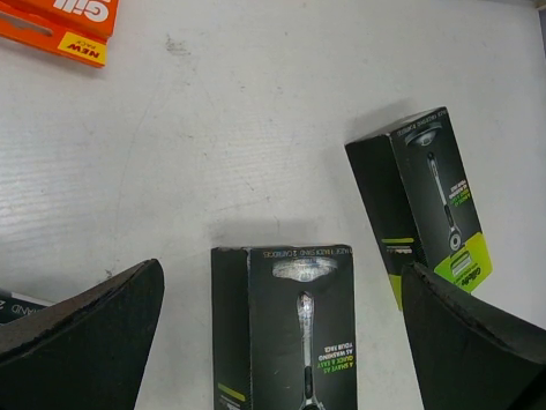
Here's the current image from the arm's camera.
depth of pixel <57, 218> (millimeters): 289
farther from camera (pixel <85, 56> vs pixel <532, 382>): pixel <85, 56>
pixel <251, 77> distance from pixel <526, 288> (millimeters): 490
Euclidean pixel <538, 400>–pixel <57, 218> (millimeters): 285
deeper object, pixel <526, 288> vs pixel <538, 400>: pixel <526, 288>
